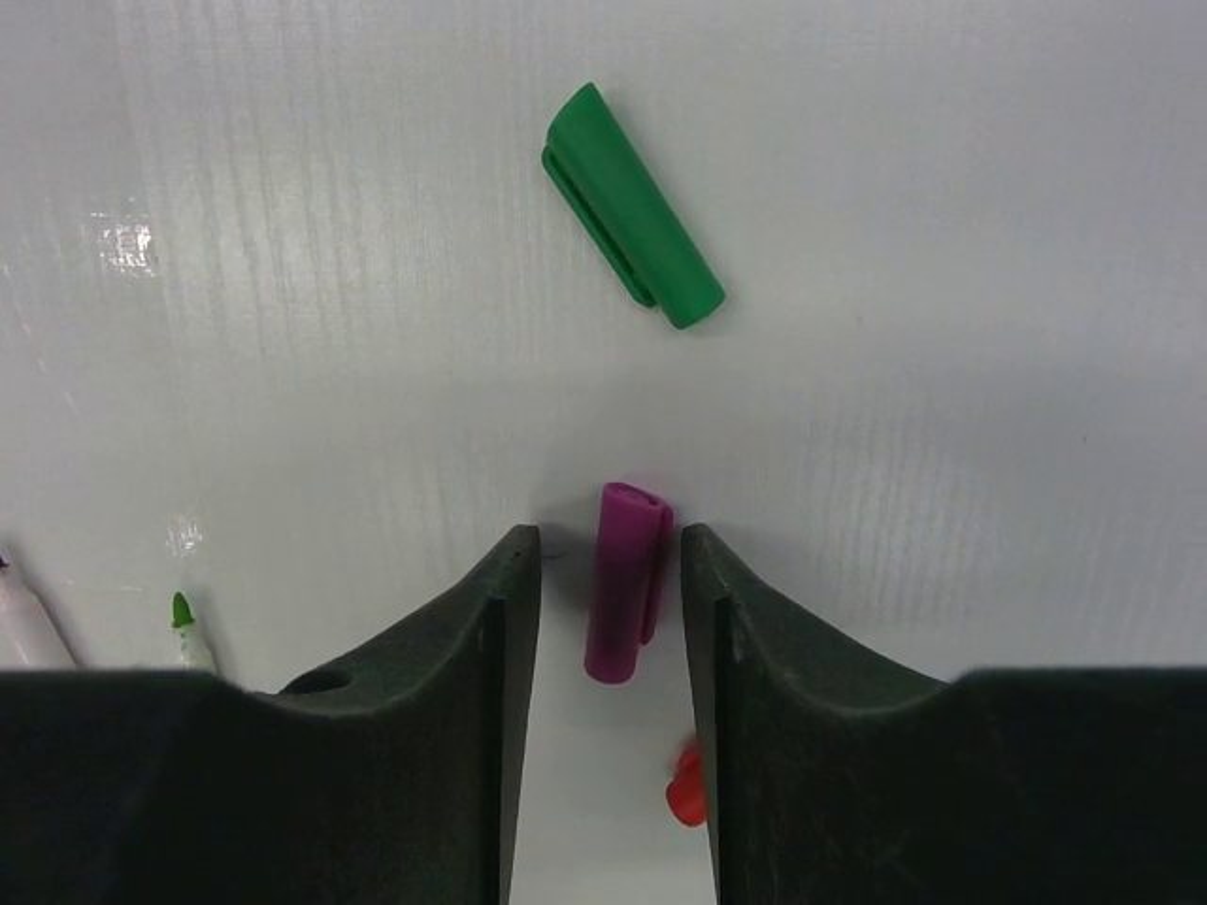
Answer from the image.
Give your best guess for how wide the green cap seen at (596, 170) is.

approx. 1.4 cm

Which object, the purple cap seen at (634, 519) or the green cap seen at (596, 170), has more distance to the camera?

the purple cap

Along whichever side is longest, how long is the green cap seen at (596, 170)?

approx. 4.0 cm

